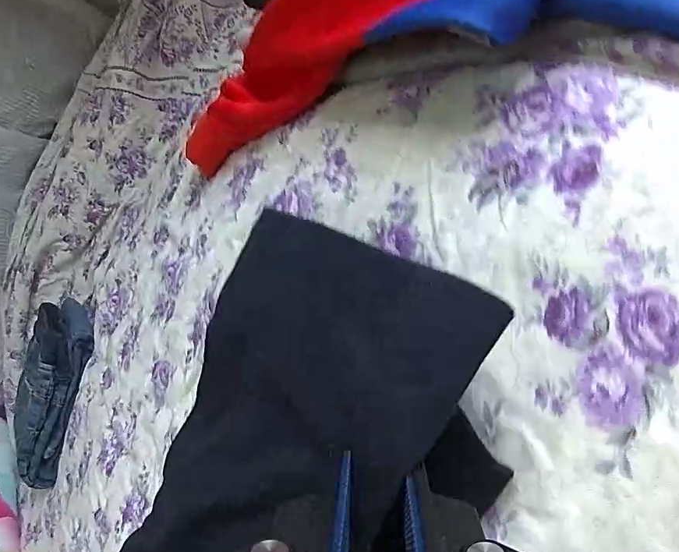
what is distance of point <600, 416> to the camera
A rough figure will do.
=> 112 mm
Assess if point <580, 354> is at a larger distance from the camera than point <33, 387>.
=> Nope
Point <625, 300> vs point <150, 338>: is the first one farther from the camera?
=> Nope
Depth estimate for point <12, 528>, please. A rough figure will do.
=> 598 mm
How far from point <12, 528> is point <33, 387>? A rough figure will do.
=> 312 mm
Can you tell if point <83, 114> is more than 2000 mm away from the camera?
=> Nope
